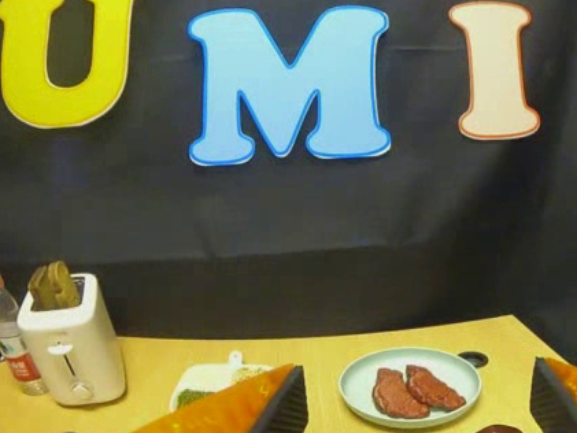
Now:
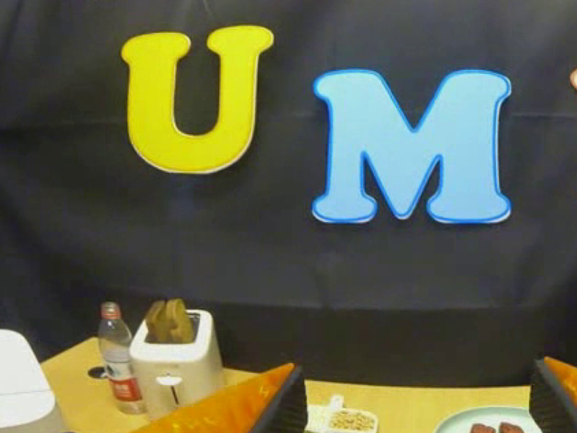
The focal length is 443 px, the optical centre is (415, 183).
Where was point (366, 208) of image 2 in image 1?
[244, 149]
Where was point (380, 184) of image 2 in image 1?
[257, 122]
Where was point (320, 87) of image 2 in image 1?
[194, 28]
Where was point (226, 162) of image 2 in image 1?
[100, 112]
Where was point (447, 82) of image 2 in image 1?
[324, 19]
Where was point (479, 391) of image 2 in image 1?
[379, 334]
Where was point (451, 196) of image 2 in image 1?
[330, 131]
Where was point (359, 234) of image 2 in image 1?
[238, 176]
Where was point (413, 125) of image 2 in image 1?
[289, 61]
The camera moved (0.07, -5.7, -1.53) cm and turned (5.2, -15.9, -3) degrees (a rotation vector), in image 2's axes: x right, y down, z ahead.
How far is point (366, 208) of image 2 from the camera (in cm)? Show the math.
In image 1: (244, 149)
Lens distortion: too large to triangulate
Depth by eye ~ 76.3 cm
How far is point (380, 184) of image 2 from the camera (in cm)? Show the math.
In image 1: (257, 122)
Lens distortion: too large to triangulate
Depth by eye ~ 76.4 cm
